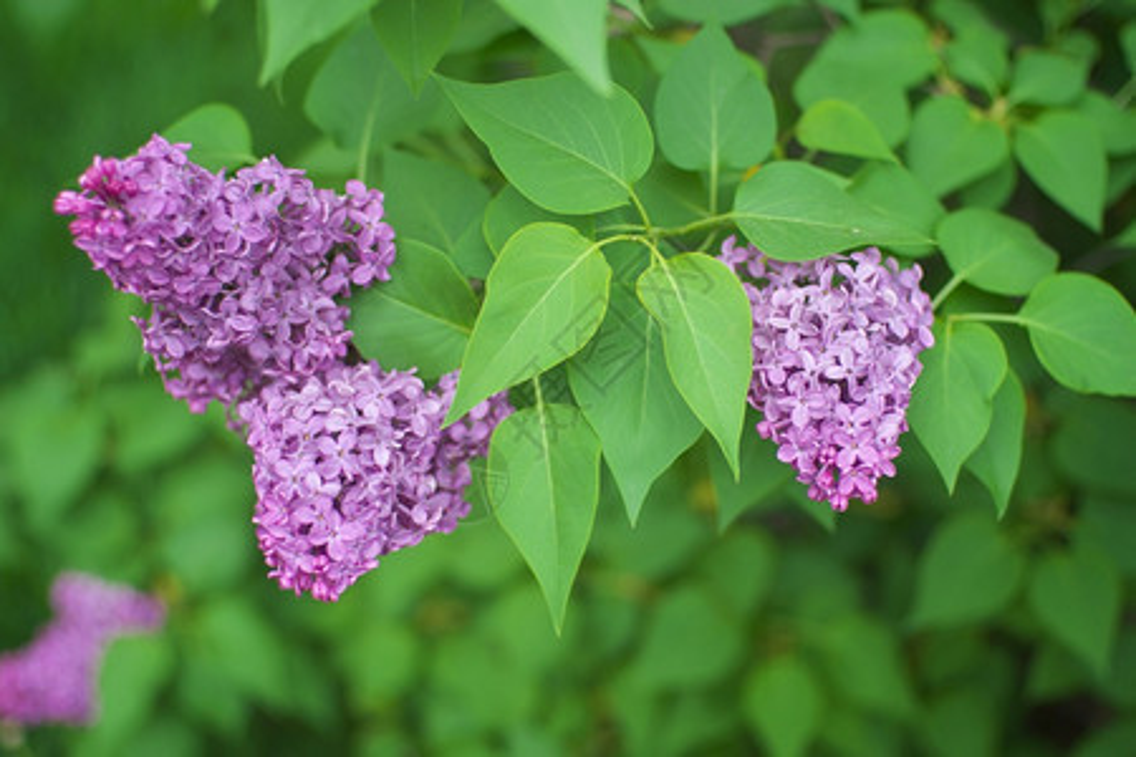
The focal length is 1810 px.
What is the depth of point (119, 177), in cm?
53.1
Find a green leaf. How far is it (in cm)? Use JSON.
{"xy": [632, 399], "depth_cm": 54.2}
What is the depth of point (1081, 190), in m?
0.67
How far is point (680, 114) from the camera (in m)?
0.60
